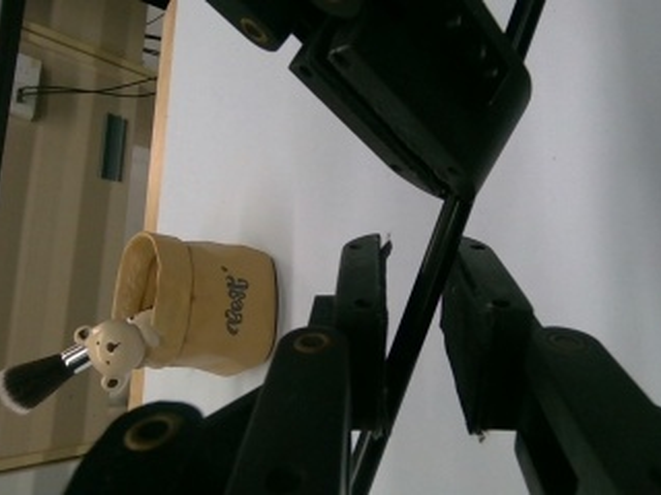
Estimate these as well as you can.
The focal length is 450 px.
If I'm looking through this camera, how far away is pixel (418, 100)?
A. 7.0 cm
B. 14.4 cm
A
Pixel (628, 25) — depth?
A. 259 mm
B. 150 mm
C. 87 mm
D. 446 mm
B
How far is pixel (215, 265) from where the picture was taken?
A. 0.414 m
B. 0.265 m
B
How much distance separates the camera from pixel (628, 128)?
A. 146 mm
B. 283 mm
A
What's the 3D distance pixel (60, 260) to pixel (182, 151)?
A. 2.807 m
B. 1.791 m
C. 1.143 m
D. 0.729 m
C
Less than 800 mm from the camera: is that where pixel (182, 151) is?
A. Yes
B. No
A
